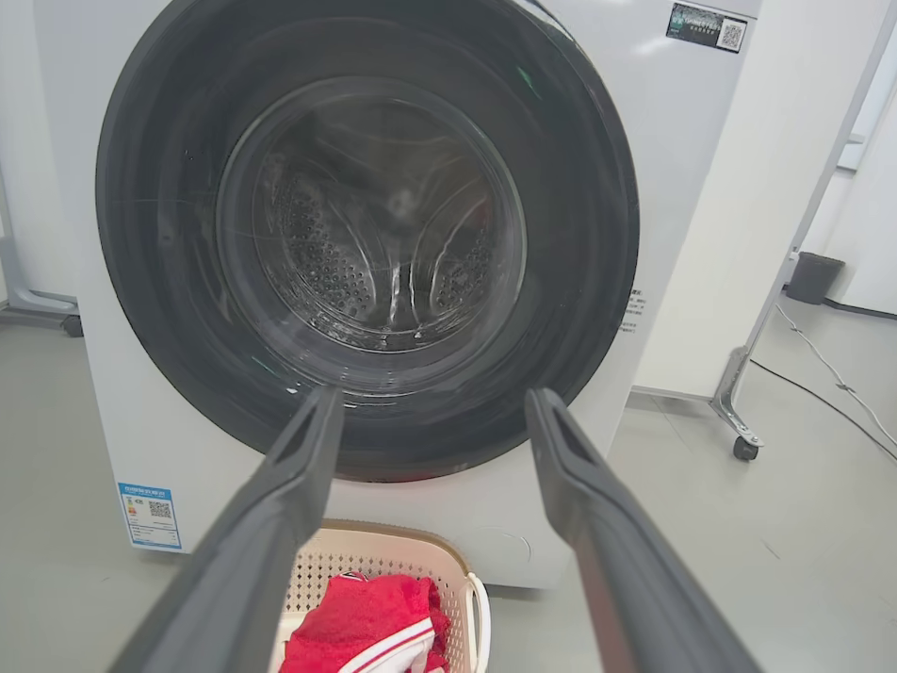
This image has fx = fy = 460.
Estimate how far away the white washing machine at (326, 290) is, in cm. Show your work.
Actual size ≈ 55.6 cm
Edge pixels: (79, 290), (663, 290)
Size in pixels = 663 - 79 = 584 px
Distance = focal length × actual size / size in pixels = 460 × 55.6 / 584 = 43.8 cm
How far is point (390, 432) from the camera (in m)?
0.46
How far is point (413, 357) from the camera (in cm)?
48.6
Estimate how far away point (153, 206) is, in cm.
38.3
